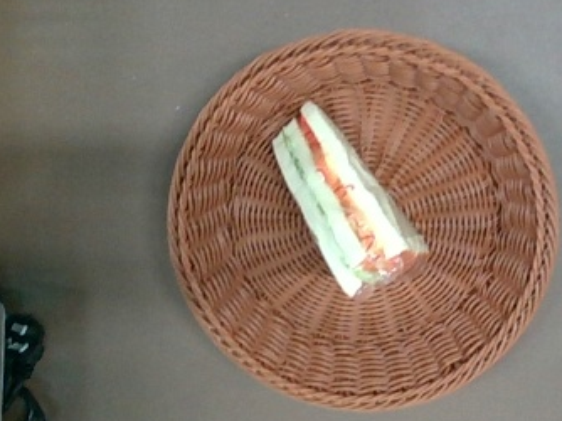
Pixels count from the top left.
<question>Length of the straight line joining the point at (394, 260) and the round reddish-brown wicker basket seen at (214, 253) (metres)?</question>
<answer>About 0.174m</answer>
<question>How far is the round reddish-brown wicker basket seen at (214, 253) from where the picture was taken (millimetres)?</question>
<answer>About 538mm</answer>
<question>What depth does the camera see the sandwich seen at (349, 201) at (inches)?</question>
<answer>About 17.3in</answer>
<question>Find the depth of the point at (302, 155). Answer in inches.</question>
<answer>About 18.9in</answer>
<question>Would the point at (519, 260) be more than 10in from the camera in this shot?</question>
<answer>Yep</answer>
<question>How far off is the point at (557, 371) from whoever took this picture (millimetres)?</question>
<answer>About 542mm</answer>
